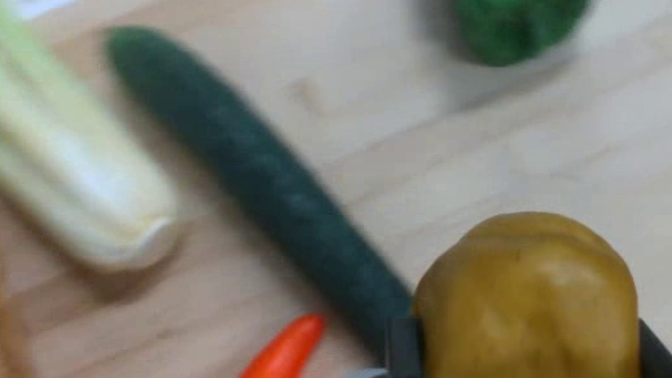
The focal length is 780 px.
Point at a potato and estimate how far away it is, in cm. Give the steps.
Pixel: (531, 338)
Edge pixels: (425, 354), (638, 339)
Size in pixels = √((638 - 425)² + (354 - 339)²) = 214 px
Actual size ≈ 4.1 cm
Depth = focal length × actual size / size in pixels = 780 × 4.1 / 214 = 14.9 cm
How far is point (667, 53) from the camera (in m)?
0.384
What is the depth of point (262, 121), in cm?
36.9
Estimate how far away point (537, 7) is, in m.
0.351
